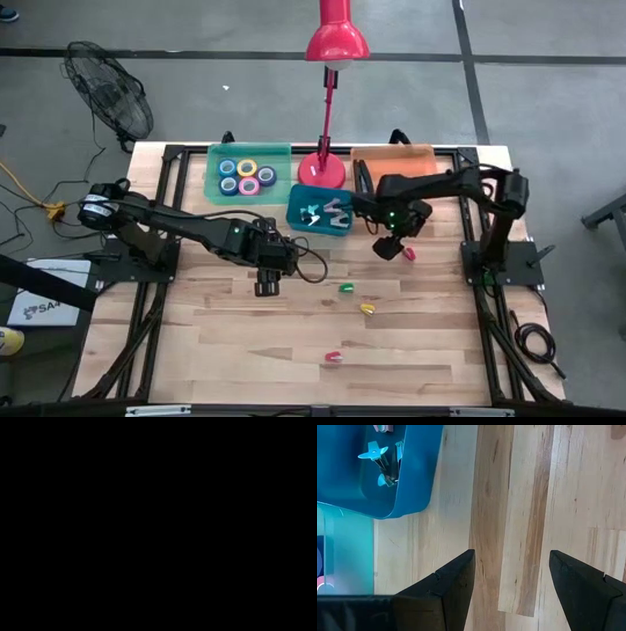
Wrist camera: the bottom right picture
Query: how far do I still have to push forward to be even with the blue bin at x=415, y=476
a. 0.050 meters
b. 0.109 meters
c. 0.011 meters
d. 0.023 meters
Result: b
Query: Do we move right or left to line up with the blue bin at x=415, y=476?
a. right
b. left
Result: b
